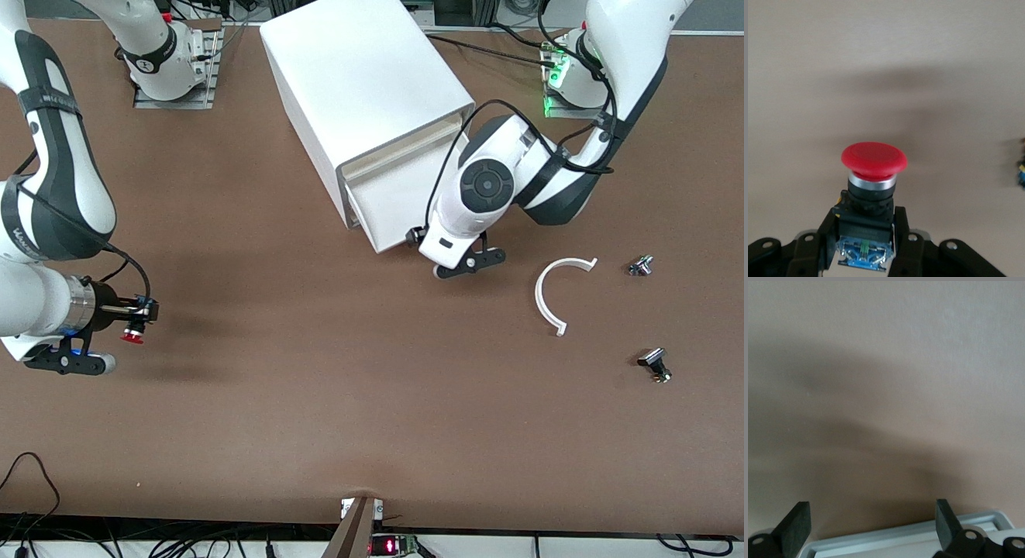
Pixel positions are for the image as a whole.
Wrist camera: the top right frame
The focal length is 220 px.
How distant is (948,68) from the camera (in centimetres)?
30.3

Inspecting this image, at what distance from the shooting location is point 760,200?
1.299 feet

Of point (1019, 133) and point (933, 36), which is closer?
point (933, 36)

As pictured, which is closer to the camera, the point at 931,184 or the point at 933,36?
the point at 933,36

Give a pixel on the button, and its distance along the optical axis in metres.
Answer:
[873,193], 0.128 metres

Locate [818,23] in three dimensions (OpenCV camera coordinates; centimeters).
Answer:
(-9.0, -15.3, 29.4)

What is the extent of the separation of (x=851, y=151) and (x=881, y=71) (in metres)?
0.200

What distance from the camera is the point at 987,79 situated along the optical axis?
30.5 centimetres

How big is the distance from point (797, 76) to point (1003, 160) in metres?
0.331

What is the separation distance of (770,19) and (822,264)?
314 millimetres

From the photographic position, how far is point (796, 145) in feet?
1.164

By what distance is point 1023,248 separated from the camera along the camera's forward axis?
0.396m

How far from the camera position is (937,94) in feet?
1.035

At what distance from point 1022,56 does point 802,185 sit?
0.384 m

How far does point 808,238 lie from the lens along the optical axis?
0.115m

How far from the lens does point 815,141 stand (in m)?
0.351

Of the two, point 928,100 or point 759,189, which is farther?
point 759,189

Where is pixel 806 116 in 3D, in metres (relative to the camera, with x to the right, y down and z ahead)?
(-0.122, -0.034, 0.338)
